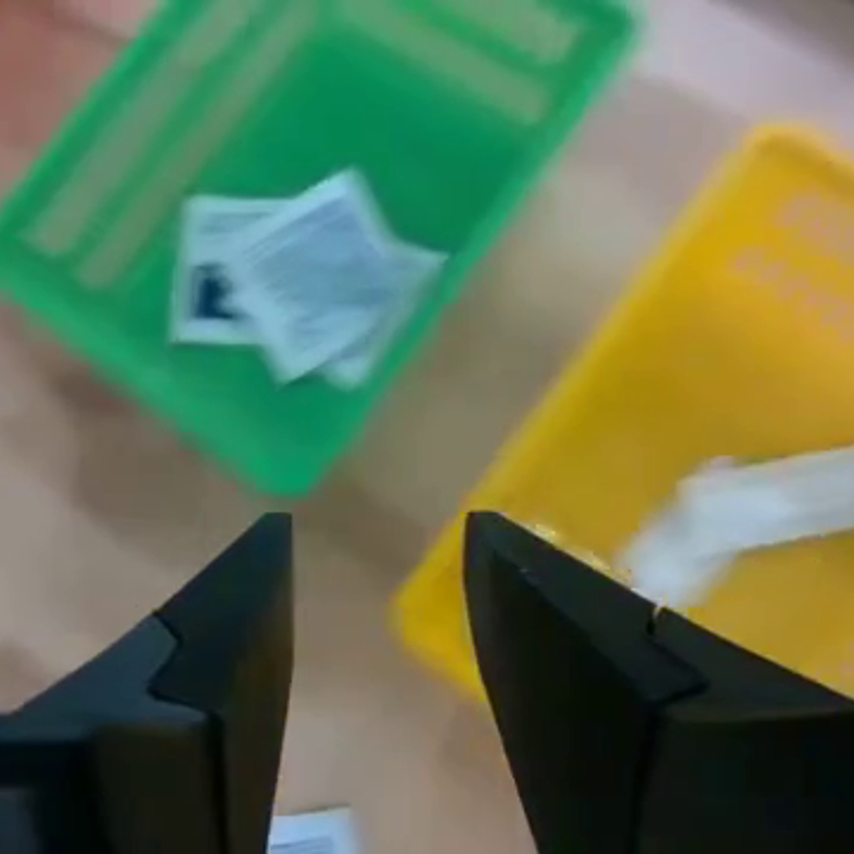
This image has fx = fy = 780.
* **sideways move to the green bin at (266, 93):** left: 1.1 in
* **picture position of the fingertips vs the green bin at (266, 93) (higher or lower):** lower
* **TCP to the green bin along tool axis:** 7.1 in
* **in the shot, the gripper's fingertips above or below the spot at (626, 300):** below
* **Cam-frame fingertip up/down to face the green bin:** up
